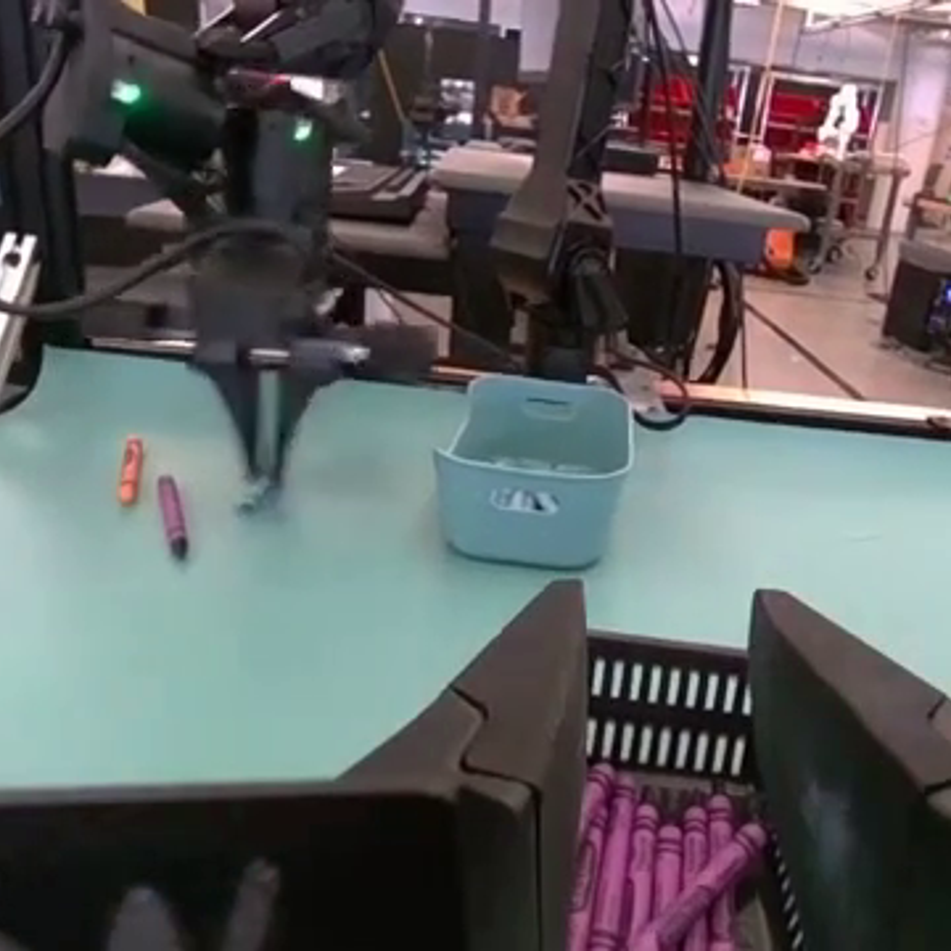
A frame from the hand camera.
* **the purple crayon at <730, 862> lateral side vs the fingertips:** right
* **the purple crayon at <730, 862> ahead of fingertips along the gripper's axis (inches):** 4.5
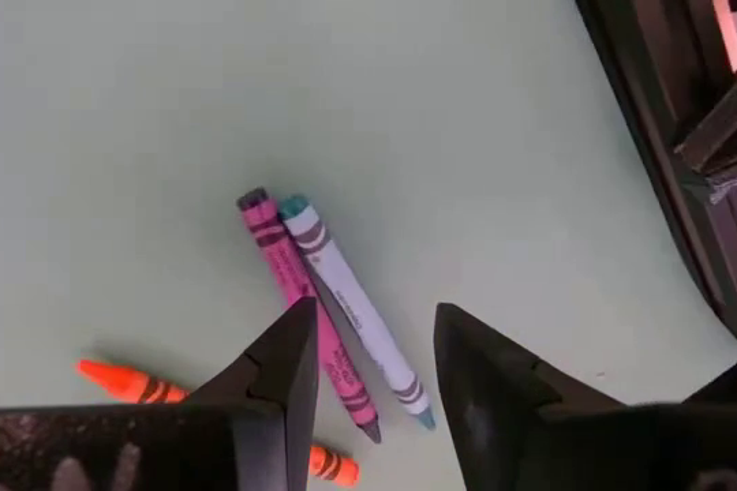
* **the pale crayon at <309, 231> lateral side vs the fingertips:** left
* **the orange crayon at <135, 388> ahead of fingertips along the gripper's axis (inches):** 0.3
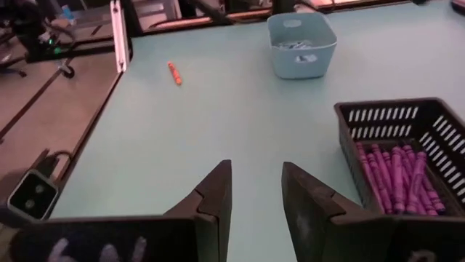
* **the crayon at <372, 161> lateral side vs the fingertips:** right
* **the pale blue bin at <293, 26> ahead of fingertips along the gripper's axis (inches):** 16.9
